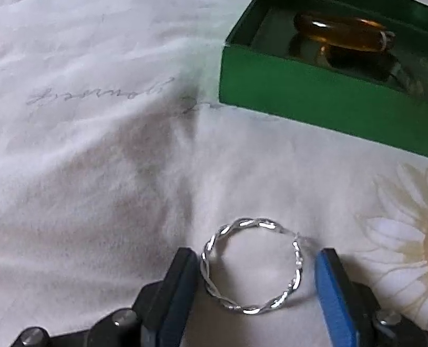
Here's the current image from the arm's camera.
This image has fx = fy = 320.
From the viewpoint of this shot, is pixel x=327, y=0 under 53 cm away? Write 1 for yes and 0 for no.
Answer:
1
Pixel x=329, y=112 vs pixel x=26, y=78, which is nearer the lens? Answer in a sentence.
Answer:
It looks like pixel x=329, y=112 is nearer.
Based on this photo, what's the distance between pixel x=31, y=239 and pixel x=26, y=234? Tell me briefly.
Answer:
Somewhere around 0.4 cm.
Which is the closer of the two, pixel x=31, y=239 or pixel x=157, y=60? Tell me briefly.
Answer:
Pixel x=31, y=239.
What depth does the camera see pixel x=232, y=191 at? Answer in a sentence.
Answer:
I'd estimate 12.8 cm.
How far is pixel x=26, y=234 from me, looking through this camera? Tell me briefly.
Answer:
Somewhere near 10.9 cm.
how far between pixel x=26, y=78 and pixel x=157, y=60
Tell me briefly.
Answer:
8.7 cm or so.
